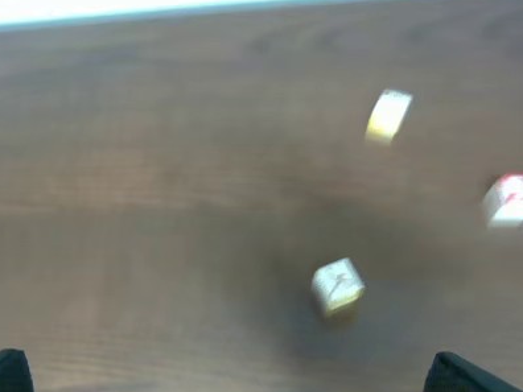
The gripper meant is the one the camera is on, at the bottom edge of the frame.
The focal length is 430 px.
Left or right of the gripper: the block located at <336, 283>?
Going by the photo, right.
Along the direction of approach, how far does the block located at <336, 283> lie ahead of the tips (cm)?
23.9 cm or so.
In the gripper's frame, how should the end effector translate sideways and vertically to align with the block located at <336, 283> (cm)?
Move 9.7 cm right and 13.8 cm down.
